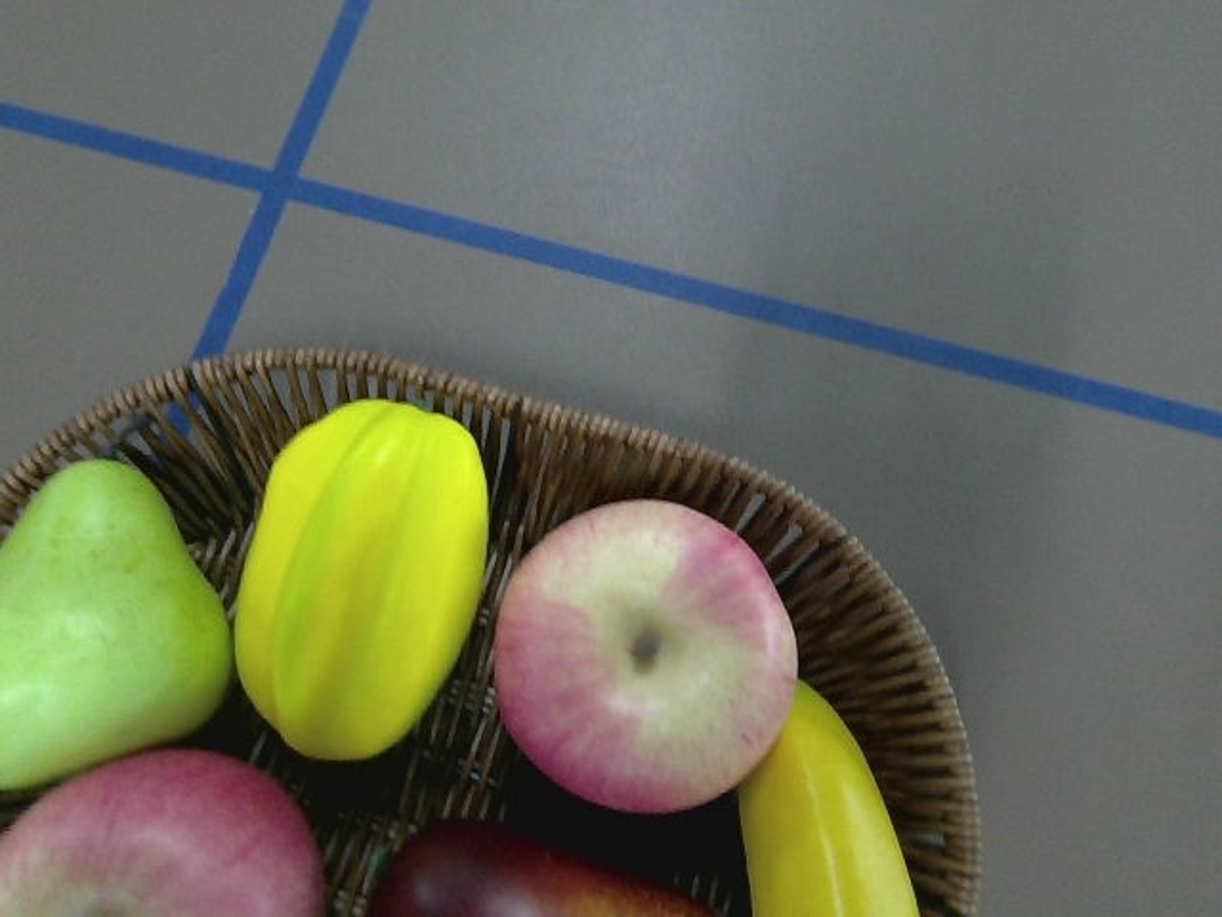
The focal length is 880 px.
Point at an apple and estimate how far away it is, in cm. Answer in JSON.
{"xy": [646, 644], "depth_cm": 21.5}
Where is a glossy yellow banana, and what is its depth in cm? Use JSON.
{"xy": [821, 841], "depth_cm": 21.8}
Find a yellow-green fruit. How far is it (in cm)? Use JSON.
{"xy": [363, 574], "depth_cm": 22.3}
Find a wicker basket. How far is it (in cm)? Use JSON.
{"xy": [205, 425], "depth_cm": 28.2}
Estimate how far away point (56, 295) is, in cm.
32.4
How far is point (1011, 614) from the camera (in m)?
0.301
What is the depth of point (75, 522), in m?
0.242
